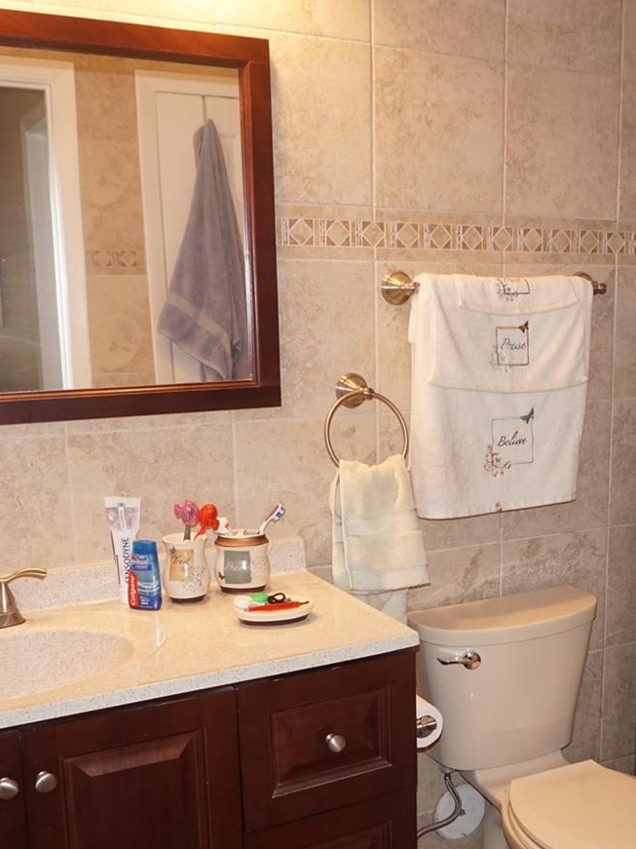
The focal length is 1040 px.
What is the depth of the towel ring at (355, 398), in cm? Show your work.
Opposite edges: (339, 378), (339, 464)
True size ≈ 17.1 cm
Size in the image = 464 - 378 = 86 px
Distance from the camera = focal length · true size / size in the image = 1040 · 17.1 / 86 = 206.8 cm
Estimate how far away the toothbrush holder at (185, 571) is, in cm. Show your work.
Opposite edges: (181, 532), (181, 602)
True size ≈ 12.6 cm
Size in the image = 602 - 532 = 70 px
Distance from the camera = focal length · true size / size in the image = 1040 · 12.6 / 70 = 187.2 cm
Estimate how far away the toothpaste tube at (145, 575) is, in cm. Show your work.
Opposite edges: (145, 539), (145, 610)
True size ≈ 12.7 cm
Size in the image = 610 - 539 = 71 px
Distance from the camera = focal length · true size / size in the image = 1040 · 12.7 / 71 = 186.0 cm
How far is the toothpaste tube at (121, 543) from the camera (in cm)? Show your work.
Opposite edges: (122, 496), (122, 603)
True size ≈ 19.4 cm
Size in the image = 603 - 496 = 107 px
Distance from the camera = focal length · true size / size in the image = 1040 · 19.4 / 107 = 188.6 cm
